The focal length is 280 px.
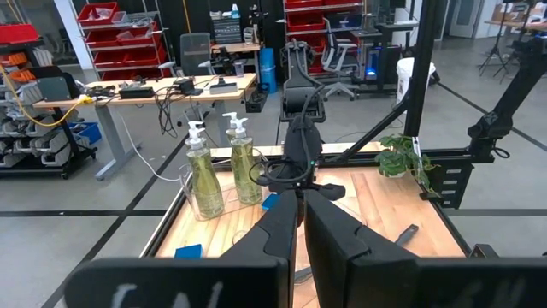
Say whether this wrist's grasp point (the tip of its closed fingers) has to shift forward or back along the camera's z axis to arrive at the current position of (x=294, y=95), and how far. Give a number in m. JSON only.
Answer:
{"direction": "forward", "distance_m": 0.412}

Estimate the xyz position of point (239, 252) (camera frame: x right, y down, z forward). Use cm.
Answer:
(-0.8, 2.1, 6.1)

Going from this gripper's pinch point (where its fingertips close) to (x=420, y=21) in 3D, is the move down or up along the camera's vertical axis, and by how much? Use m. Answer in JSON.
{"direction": "up", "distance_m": 0.390}

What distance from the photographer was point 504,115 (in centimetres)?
82.4

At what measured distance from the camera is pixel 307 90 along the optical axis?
526 millimetres

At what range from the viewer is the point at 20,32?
2268mm

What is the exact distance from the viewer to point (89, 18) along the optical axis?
4.387 m

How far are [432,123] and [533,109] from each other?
4.280 ft

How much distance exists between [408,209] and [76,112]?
357.6 centimetres

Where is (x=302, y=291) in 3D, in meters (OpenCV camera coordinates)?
(0.054, 0.276, 0.564)

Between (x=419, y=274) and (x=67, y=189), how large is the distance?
3203mm

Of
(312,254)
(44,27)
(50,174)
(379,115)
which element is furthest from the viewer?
(44,27)

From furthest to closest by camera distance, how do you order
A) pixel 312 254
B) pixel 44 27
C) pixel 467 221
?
pixel 44 27
pixel 467 221
pixel 312 254

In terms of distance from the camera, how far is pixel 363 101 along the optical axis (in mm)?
4000

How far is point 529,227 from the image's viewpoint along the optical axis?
1781 mm

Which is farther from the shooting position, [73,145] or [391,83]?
[391,83]

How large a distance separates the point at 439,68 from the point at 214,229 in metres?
5.692

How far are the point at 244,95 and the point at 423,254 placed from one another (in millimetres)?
1804

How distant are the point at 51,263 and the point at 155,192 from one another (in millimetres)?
850

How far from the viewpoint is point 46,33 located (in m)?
5.290

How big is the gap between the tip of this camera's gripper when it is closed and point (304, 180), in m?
0.408

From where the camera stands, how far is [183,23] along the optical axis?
4.521 metres

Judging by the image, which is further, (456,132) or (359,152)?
(456,132)

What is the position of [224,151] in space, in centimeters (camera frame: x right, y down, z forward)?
(-20.8, -2.3, 112.1)

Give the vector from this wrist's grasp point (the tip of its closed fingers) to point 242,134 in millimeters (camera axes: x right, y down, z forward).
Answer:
(-100, -78, 637)

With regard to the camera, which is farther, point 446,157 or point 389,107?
point 389,107

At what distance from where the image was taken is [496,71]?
4679 mm
